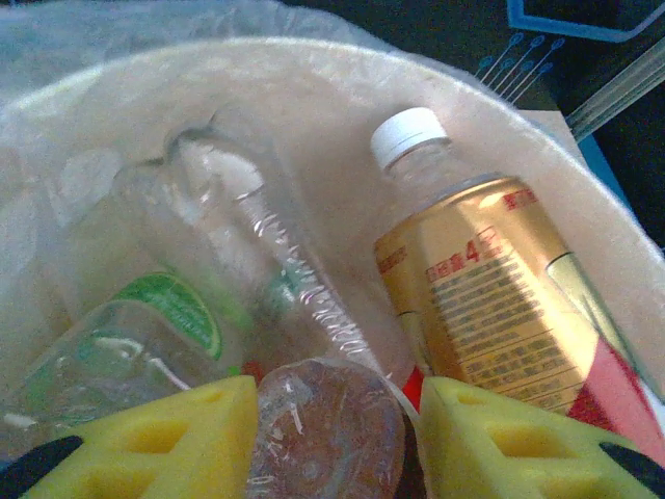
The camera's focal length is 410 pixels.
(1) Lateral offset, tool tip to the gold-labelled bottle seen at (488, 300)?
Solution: Should be 47 mm right.
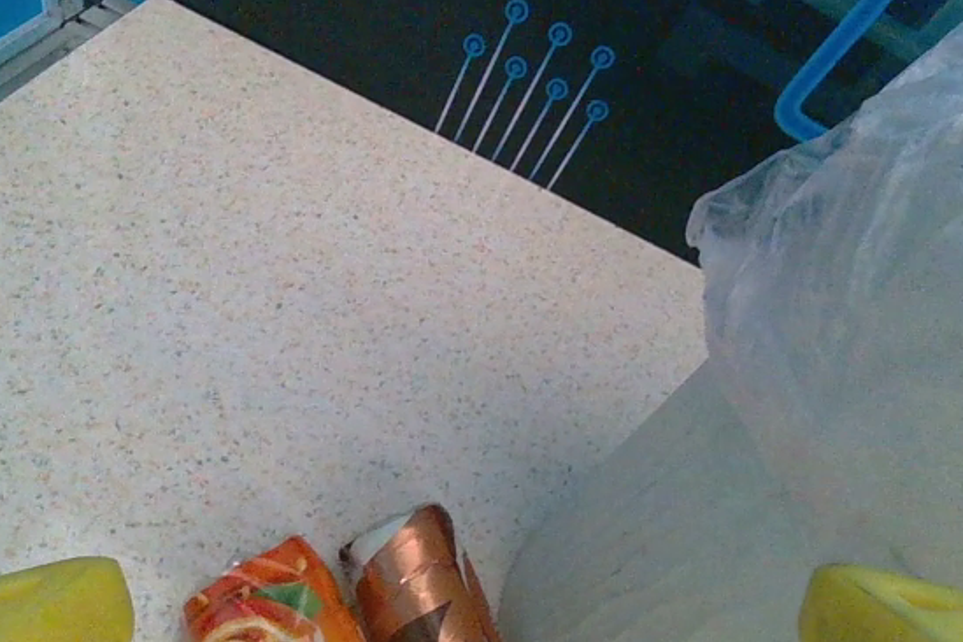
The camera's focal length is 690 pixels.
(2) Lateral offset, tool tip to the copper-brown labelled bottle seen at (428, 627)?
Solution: Should be 15 mm left.
